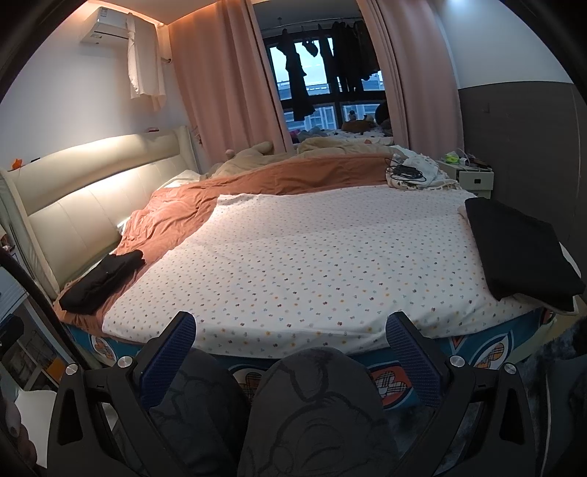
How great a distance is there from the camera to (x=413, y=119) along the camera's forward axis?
1.31 metres

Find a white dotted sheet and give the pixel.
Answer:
(312,257)

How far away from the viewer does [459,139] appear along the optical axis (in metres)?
1.31

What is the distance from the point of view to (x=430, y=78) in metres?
1.12

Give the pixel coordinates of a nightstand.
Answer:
[473,176]

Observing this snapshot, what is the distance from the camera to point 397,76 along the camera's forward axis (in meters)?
1.16

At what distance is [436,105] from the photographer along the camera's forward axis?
122.3 cm

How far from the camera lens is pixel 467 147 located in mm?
1348

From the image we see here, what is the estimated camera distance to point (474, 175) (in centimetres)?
111.3

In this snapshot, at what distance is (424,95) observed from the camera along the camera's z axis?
47.45 inches
